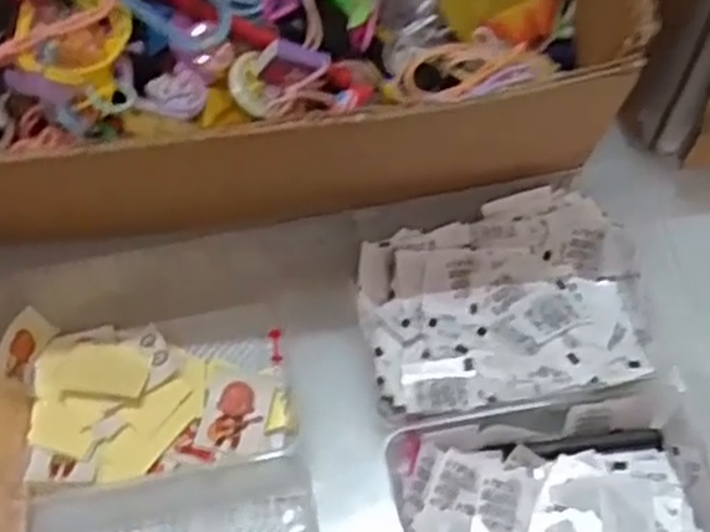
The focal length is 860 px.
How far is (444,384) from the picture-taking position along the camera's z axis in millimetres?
380

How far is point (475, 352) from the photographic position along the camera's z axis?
38.6 cm

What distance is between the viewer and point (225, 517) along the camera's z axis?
15.42 inches

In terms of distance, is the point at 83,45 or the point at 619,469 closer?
the point at 83,45

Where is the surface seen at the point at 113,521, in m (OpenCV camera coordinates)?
(-0.108, 0.114, 0.386)

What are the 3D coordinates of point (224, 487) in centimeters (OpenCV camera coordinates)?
(-5.9, 10.0, 38.9)

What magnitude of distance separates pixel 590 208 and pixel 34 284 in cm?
25.9

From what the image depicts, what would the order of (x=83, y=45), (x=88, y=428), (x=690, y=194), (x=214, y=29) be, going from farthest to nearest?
1. (x=690, y=194)
2. (x=88, y=428)
3. (x=214, y=29)
4. (x=83, y=45)

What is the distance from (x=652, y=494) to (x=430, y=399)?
0.10 meters

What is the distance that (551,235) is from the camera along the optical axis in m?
0.41

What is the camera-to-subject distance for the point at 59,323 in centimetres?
42.1

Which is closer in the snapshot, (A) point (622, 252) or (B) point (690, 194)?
(A) point (622, 252)

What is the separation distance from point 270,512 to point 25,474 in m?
0.11

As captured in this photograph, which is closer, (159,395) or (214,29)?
(214,29)

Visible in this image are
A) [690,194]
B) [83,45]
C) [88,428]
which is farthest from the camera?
[690,194]

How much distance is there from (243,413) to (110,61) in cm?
17.0

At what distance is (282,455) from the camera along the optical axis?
1.281 feet

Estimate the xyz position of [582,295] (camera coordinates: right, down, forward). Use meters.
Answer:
(0.107, 0.014, 0.404)

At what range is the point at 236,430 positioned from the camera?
1.304ft

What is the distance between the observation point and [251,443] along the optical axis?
39.4 cm

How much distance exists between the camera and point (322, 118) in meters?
0.31
